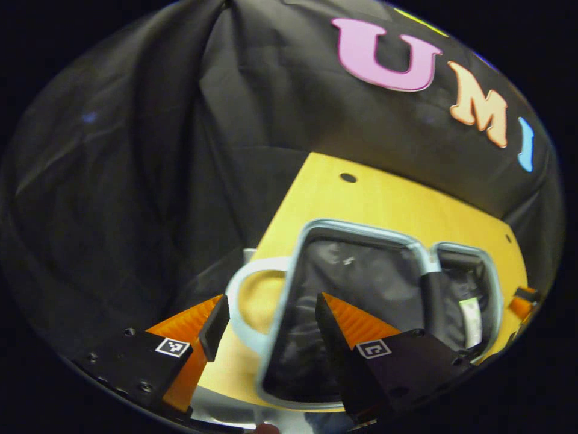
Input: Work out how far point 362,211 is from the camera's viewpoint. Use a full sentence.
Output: Along the camera's viewing axis, point 362,211 is 16.9 inches out.
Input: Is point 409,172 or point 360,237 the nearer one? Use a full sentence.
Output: Between point 409,172 and point 360,237, the one that comes first in depth is point 360,237.
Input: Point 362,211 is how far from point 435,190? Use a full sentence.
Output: Point 435,190 and point 362,211 sit about 16.7 inches from each other.
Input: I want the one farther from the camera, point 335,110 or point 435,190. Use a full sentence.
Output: As for point 335,110 and point 435,190, the farther away is point 435,190.
